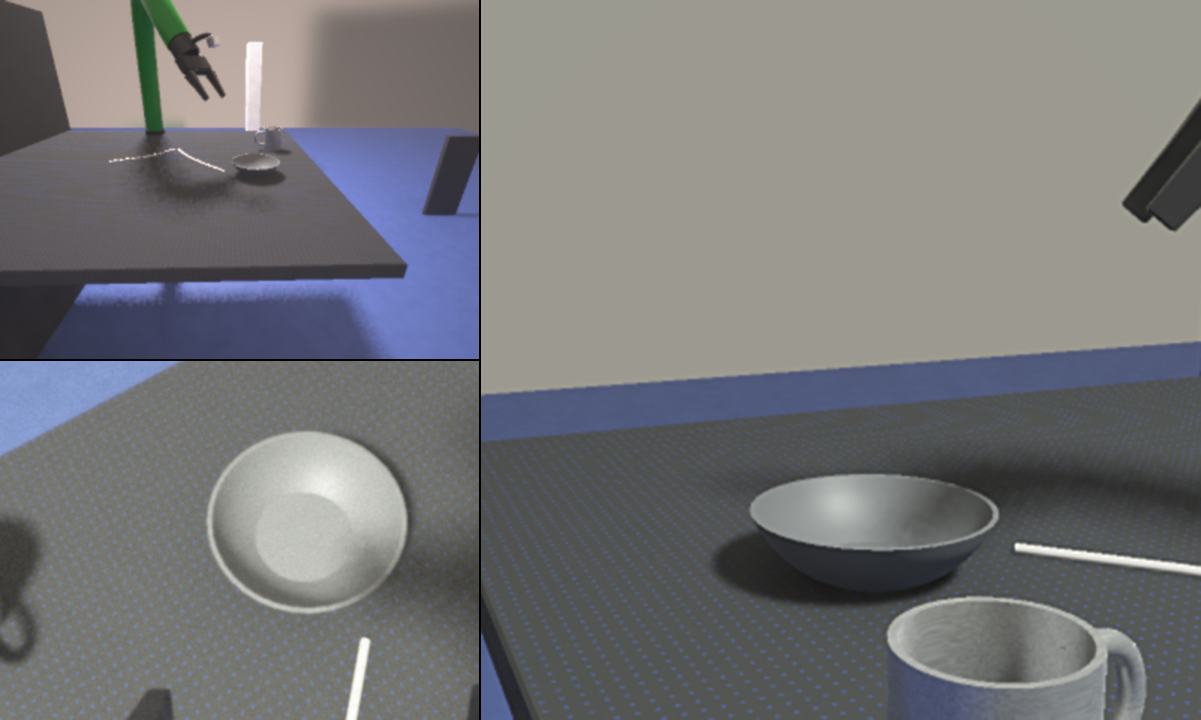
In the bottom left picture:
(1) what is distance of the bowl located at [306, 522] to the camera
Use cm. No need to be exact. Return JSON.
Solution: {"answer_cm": 36}
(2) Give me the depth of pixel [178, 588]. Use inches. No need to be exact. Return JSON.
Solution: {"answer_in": 14}
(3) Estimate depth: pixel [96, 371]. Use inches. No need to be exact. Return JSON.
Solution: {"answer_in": 58}
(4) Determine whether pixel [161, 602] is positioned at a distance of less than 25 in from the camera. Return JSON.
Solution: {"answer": true}
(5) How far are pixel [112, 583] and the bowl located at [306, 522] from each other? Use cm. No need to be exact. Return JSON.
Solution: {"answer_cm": 15}
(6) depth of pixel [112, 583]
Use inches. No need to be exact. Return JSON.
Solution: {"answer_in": 14}
